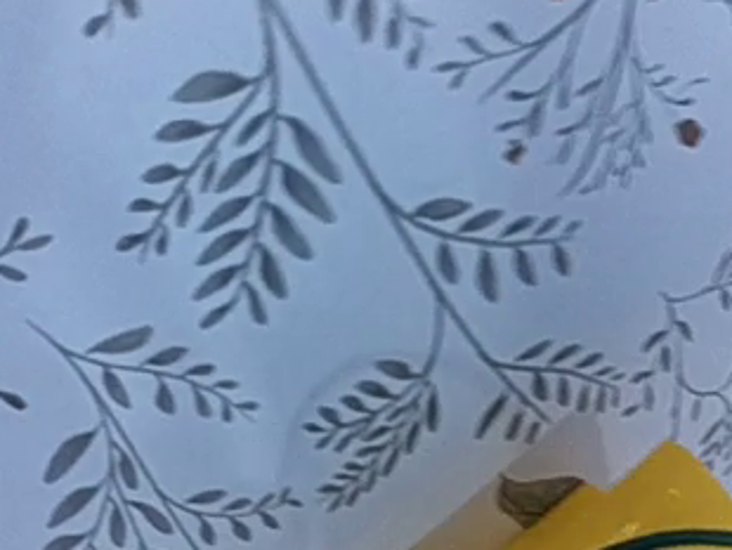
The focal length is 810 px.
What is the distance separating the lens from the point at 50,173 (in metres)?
0.098

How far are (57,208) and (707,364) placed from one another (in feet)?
0.506

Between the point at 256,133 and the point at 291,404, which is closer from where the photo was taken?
the point at 256,133

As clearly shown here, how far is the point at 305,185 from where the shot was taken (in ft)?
0.381

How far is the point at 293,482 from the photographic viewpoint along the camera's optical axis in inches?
5.36

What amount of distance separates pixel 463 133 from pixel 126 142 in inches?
2.07

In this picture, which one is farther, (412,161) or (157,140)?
(412,161)

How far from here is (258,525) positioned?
0.136 metres

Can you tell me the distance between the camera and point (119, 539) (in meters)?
0.123

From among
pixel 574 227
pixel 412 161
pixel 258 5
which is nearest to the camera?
pixel 258 5

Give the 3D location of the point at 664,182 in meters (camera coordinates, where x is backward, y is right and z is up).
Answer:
(-0.152, 0.059, 0.019)

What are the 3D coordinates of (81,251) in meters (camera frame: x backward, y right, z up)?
(-0.103, -0.038, 0.003)

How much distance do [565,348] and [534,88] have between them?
0.180 feet

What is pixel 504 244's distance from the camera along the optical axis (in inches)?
5.45

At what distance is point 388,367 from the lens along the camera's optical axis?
0.448 feet

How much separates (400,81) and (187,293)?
1.71 inches

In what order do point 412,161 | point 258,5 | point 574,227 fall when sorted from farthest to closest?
point 574,227
point 412,161
point 258,5

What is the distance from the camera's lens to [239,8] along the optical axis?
10.1cm

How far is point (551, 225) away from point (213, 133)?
6.5 cm

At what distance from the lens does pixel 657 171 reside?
5.90 inches

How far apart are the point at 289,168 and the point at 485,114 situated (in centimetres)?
3.4

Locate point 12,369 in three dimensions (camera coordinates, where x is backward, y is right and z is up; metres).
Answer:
(-0.104, -0.049, -0.012)

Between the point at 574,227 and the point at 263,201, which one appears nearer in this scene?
the point at 263,201
